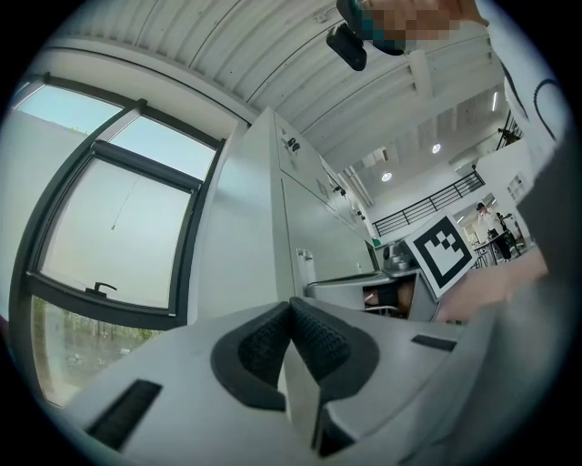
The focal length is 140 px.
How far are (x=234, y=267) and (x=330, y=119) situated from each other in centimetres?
189.6

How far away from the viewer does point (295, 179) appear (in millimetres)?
311

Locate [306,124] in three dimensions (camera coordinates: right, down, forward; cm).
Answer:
(20.3, -127.6, 141.0)

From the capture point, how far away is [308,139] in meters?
1.603

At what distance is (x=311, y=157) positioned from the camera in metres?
0.529

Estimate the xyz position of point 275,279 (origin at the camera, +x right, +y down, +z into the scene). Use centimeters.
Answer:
(-1.5, 5.8, 15.5)

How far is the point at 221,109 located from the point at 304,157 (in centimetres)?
115.9

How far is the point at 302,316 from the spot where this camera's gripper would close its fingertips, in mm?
24

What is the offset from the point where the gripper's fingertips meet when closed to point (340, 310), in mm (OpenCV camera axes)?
(25, -1, -31)

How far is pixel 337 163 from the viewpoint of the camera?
67.91 inches

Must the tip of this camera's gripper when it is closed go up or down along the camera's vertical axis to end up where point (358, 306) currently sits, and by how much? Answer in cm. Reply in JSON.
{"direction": "down", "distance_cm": 2.4}

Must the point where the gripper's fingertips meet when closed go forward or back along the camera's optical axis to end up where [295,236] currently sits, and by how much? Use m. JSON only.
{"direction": "forward", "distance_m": 0.106}

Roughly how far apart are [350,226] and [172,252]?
890 millimetres

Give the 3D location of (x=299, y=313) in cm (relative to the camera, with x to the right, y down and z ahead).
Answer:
(0.8, 6.0, 9.0)

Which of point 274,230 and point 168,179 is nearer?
point 274,230

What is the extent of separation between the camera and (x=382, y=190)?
578.2 cm

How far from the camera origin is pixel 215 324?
63 mm

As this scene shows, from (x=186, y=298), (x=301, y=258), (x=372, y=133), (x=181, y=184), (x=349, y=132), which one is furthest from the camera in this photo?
(x=349, y=132)

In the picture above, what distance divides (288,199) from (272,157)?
10.9cm

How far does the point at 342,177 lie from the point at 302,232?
209.48 inches

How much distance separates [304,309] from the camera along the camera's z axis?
0.281 feet

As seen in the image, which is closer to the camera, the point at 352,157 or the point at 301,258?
the point at 301,258

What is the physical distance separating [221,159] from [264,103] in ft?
2.930

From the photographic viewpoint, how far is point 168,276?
0.547m

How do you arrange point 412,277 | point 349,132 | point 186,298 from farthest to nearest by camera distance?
1. point 349,132
2. point 186,298
3. point 412,277

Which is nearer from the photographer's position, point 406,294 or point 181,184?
point 406,294

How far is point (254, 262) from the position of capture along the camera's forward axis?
0.193 m
